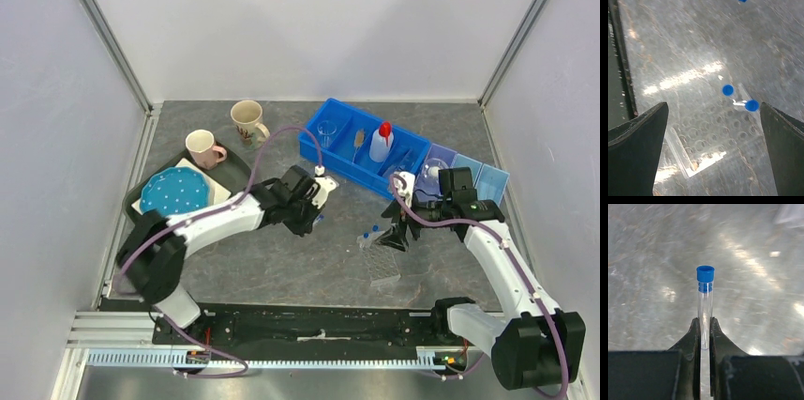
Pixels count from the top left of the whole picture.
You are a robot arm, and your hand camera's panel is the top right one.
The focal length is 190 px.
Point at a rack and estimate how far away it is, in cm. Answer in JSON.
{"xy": [707, 135], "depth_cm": 29.0}
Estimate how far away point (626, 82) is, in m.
0.330
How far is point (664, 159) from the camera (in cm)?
29.4
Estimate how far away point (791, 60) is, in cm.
29.6
